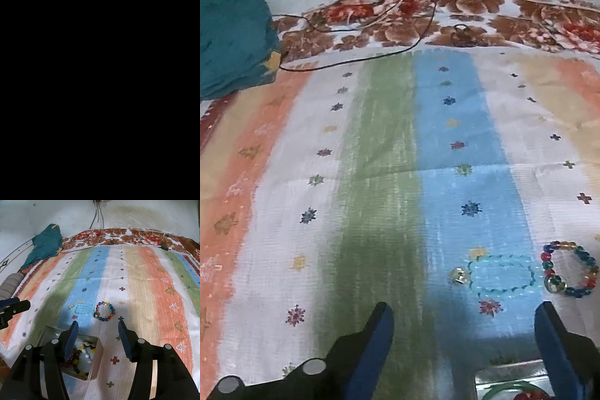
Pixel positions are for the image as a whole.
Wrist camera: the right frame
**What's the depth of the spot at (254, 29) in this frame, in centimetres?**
69.3

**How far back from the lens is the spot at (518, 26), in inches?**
28.0

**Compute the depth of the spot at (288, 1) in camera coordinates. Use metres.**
0.820

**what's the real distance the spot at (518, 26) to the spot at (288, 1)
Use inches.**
28.5

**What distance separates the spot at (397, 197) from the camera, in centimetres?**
36.1

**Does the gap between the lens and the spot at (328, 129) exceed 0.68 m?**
no

